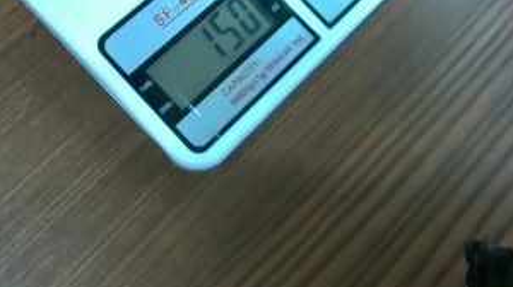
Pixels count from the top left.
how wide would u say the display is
0.020 m
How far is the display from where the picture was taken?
0.212 m
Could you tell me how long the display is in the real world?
0.050 m
